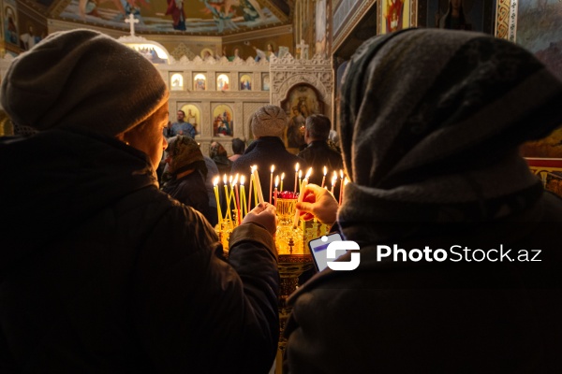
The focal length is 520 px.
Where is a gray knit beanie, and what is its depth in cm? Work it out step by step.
Position in the image: (268, 122)
Endpoints: (250, 127), (286, 117)
Apparent size = √((286 - 250)² + (127 - 117)²) = 37 px
Actual size ≈ 25.6 cm
Depth = focal length × actual size / apparent size = 520 × 25.6 / 37 = 359.8 cm
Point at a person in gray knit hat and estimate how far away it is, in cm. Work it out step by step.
Position in the image: (269, 149)
Endpoints: (267, 105), (272, 201)
Apparent size = √((272 - 267)² + (201 - 105)²) = 96 px
Actual size ≈ 66.6 cm
Depth = focal length × actual size / apparent size = 520 × 66.6 / 96 = 360.8 cm
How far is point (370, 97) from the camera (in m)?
1.413
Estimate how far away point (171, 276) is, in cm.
162.2
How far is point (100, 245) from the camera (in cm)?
159.2
